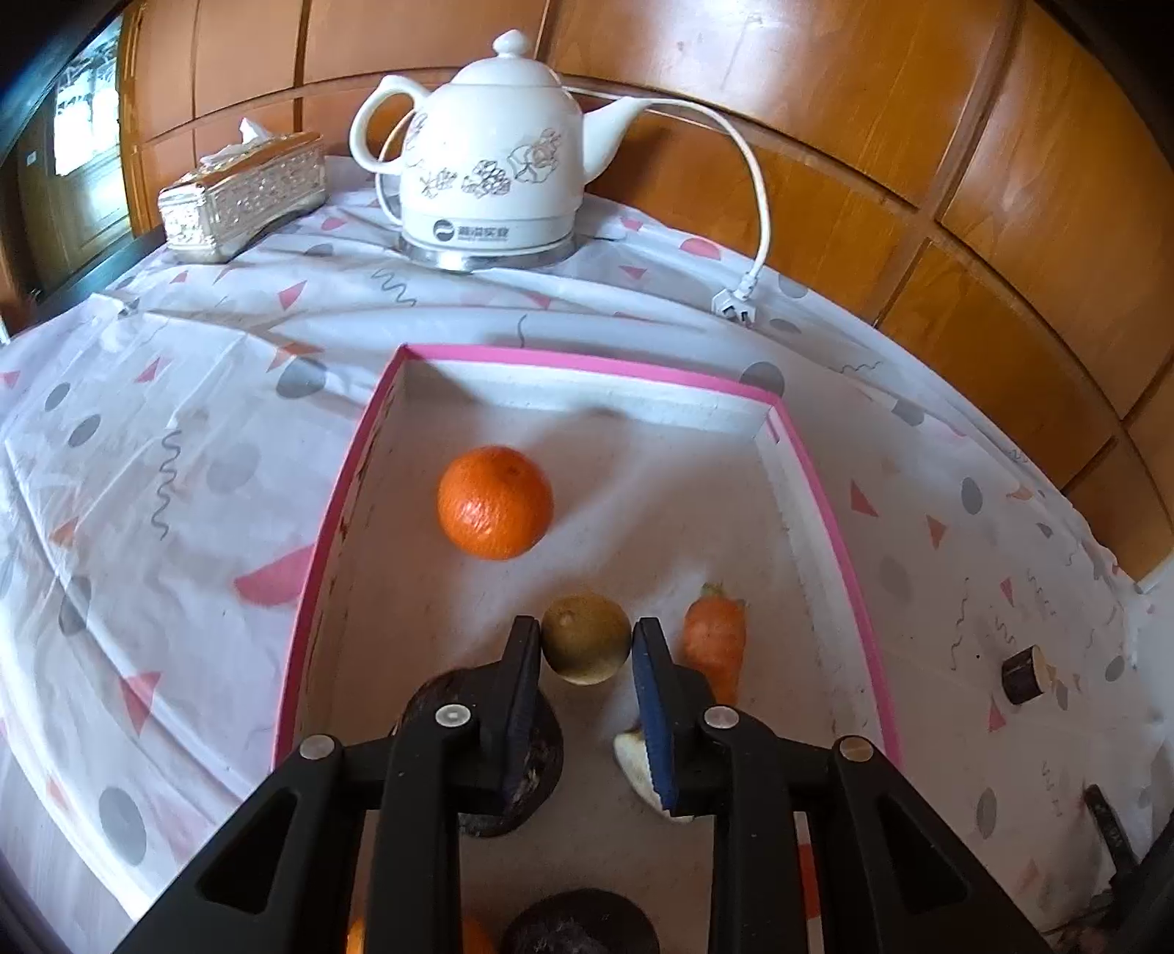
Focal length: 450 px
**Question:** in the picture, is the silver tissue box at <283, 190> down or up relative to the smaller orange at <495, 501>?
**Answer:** up

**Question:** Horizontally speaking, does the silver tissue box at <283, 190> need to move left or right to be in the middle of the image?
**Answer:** right

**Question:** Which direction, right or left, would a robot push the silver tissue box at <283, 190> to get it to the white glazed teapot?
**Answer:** right

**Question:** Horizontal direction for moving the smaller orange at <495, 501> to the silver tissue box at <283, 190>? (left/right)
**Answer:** left

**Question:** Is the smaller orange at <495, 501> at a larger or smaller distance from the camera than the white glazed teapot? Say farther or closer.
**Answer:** closer

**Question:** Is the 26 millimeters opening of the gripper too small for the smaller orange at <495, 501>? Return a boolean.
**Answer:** True

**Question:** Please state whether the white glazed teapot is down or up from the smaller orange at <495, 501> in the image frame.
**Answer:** up

